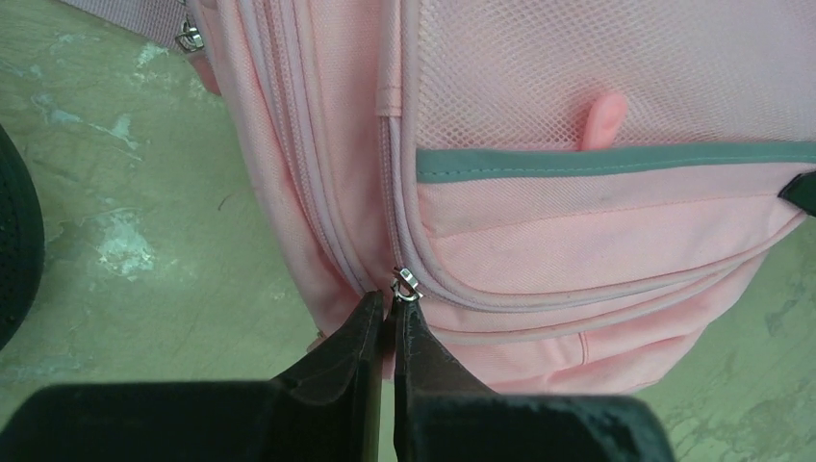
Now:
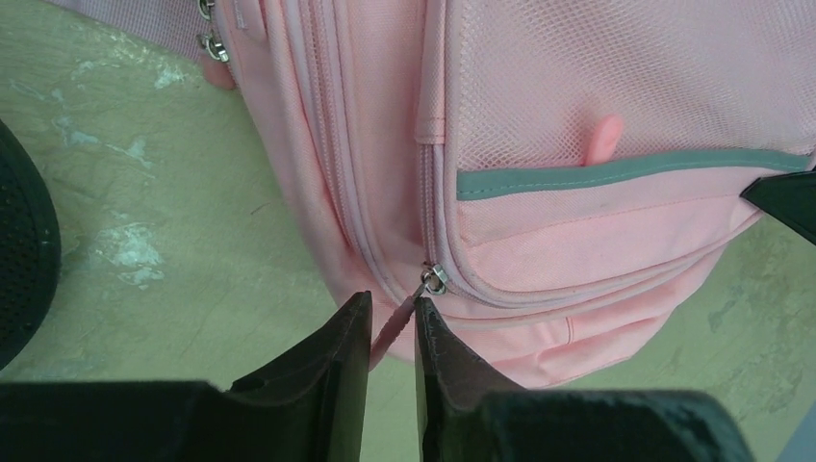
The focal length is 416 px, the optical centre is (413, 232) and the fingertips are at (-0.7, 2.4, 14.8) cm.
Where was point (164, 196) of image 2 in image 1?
[151, 179]
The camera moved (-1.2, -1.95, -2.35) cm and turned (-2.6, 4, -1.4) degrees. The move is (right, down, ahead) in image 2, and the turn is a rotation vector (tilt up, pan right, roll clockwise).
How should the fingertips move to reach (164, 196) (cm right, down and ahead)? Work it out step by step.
Match in image 1: (151, 179)
Lens distortion: small
With the camera's turn undone = (151, 179) rotated by (2.6, -4, 1.4) degrees = (108, 149)
Parallax in x = 108 − 164 = -56 px
Pixels from centre = 108 − 413 = -305 px
Depth = (focal length × move right − pixels from centre × move ahead) ÷ parallax = (416 × (-1.2) − (-305) × (-2.35)) ÷ (-56) = (-499.2 − 716.75) ÷ (-56) = -1215.95 ÷ (-56) = 21.7 cm
Right of the camera ≈ -13.1 cm
Down from the camera ≈ -1.9 cm
Offset = (right, down, depth) − fingertips = (-13.1, -1.9, 21.7) − (-0.7, 2.4, 14.8) = (-12.4, -4.3, 6.9) cm
Would the fingertips close on that exact spot? no
